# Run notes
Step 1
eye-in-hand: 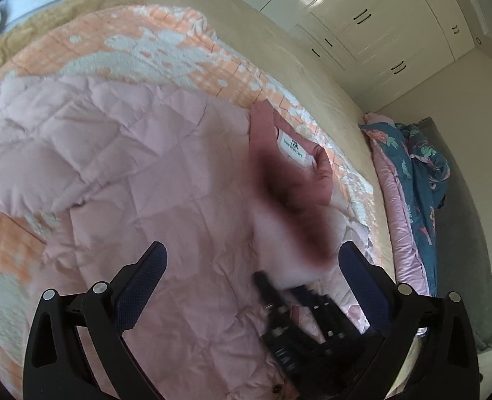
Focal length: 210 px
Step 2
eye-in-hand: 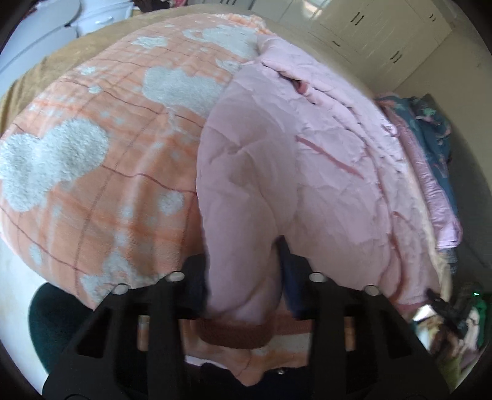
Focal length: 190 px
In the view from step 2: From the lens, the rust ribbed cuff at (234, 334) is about 75 mm away.
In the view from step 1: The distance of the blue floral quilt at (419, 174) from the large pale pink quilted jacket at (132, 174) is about 1401 mm.
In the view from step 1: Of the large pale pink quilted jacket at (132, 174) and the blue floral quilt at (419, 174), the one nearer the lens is the large pale pink quilted jacket.
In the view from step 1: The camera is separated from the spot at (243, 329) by 206 mm.
